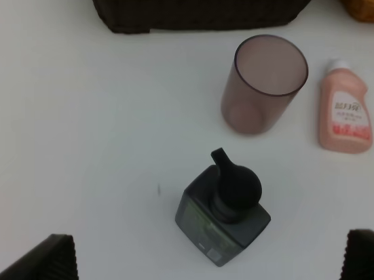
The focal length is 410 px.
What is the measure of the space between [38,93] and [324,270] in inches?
14.01

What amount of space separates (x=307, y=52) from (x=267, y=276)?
29.5 cm

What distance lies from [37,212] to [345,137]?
1.069ft

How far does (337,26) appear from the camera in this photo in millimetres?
570

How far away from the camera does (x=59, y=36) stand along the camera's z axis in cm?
50.6

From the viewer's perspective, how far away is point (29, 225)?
0.397 meters

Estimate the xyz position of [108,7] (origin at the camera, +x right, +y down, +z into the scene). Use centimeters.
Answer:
(-8.6, -14.7, 46.1)

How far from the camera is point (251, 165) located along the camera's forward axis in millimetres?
455

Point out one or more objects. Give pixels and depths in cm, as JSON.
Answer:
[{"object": "small pink bottle", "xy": [344, 112], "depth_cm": 45.5}, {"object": "pink cup", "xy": [264, 83], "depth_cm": 40.3}, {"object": "dark green pump bottle", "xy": [223, 209], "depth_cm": 28.9}]

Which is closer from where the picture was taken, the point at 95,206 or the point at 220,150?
the point at 220,150

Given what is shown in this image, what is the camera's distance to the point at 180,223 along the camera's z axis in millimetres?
394

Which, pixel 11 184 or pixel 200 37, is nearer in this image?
pixel 11 184

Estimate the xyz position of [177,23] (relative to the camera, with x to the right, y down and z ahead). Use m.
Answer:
(-0.012, -0.143, 0.510)

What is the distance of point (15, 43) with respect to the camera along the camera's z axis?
0.493 metres

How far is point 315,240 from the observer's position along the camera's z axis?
42.4 centimetres

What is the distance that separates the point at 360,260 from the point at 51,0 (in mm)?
520

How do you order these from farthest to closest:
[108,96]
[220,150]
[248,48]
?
[108,96] > [248,48] > [220,150]

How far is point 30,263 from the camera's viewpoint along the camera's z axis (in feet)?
0.302
